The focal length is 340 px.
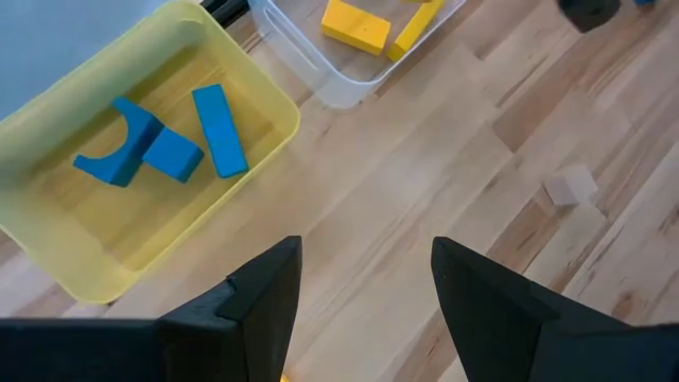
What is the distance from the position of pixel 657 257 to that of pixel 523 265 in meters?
0.165

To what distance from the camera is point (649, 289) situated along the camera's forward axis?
0.362 metres

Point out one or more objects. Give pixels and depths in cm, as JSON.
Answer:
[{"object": "yellow bin", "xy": [265, 90], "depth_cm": 26.4}]

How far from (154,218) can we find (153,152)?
5.7 cm

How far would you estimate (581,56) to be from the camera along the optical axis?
377mm

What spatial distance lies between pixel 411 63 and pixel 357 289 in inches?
8.72

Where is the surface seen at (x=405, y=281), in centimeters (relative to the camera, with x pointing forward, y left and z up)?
(31.2, -5.8, -7.9)

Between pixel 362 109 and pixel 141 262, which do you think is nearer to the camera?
pixel 141 262

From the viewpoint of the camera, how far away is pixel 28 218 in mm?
233

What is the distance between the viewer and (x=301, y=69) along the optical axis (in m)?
0.288

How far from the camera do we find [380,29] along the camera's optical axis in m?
0.311

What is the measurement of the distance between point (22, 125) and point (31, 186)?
0.063 m

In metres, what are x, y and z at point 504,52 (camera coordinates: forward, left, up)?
(0.358, -0.171, 0.149)

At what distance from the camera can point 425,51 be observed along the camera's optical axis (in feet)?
1.117

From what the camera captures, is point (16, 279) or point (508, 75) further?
point (508, 75)

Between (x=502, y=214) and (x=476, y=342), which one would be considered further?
(x=502, y=214)

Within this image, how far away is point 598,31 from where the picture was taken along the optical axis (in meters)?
0.385

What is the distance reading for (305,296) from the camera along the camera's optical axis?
294 mm
